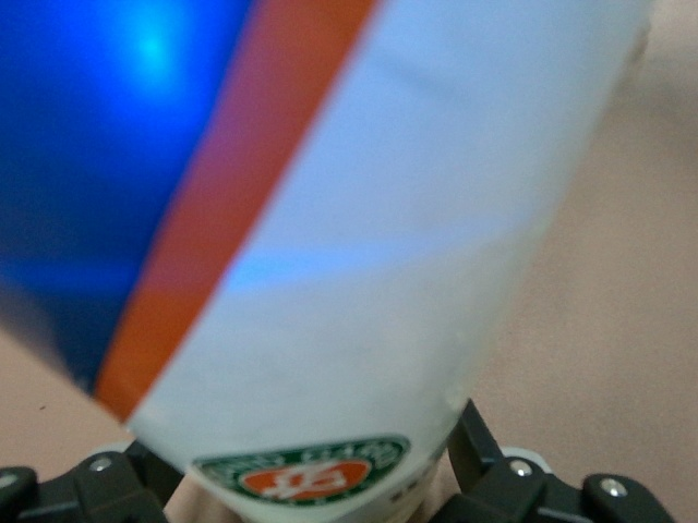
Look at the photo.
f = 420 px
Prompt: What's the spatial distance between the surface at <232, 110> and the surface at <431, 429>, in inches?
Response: Somewhere around 3.9 in.

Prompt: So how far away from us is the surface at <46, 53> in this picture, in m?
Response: It's roughly 0.100 m from the lens.

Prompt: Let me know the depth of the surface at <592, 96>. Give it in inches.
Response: Estimated at 12.0 in.

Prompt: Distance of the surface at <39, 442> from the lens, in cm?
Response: Maybe 17.3 cm.

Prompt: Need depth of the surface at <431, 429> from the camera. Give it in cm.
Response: It's 11.7 cm away.

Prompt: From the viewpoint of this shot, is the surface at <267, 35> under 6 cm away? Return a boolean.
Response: False

